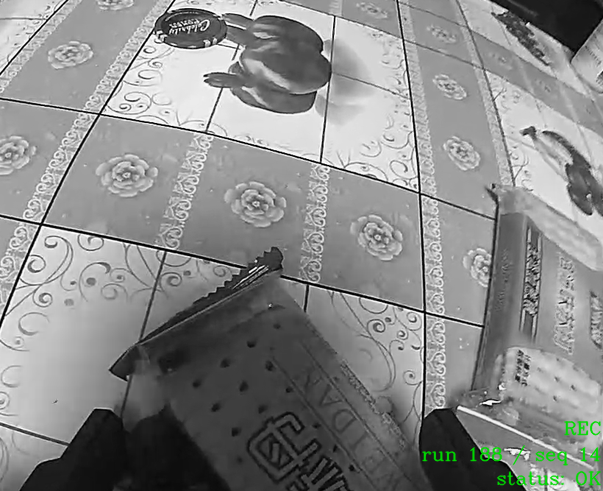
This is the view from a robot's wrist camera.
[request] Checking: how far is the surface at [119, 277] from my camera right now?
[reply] 135 millimetres
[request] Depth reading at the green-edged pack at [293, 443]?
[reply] 104 millimetres
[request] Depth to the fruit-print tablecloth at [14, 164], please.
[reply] 145 millimetres
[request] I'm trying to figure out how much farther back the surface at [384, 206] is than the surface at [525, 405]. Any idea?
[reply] 49 millimetres
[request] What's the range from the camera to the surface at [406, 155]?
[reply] 204 millimetres
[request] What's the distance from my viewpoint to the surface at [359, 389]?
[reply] 117 millimetres
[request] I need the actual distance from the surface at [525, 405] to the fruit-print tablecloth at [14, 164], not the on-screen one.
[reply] 204 millimetres
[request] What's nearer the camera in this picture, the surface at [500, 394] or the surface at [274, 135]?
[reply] the surface at [500, 394]
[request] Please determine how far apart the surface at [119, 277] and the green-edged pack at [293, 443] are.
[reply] 75 millimetres
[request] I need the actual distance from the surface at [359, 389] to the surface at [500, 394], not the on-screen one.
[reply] 54 millimetres
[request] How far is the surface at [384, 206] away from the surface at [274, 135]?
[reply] 54 millimetres
